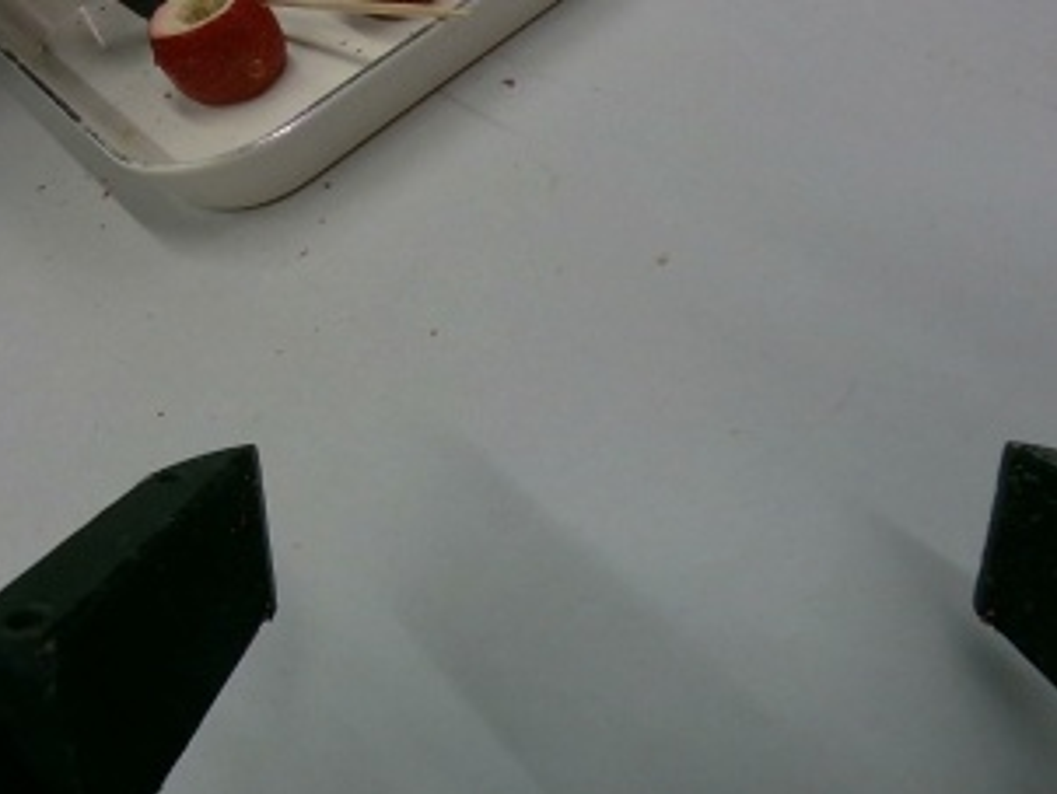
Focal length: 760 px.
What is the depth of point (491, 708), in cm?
10.8
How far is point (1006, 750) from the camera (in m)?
0.095
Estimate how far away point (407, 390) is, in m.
0.141
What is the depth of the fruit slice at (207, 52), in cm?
17.7
